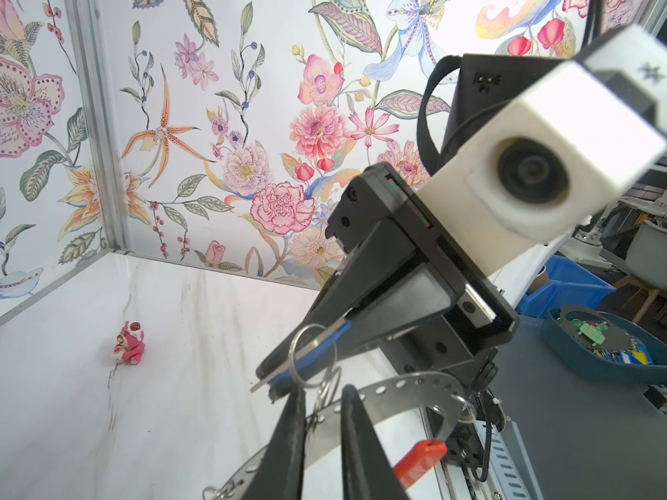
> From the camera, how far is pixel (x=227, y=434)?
38.1 centimeters
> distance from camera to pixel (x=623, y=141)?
6.4 centimeters
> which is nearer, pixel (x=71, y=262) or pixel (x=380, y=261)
pixel (x=380, y=261)
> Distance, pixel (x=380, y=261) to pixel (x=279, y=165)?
58.0 centimeters
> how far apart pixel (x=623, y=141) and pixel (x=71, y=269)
85.1 centimeters
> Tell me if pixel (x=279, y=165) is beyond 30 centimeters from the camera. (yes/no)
yes
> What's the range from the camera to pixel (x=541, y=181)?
7.7 centimeters
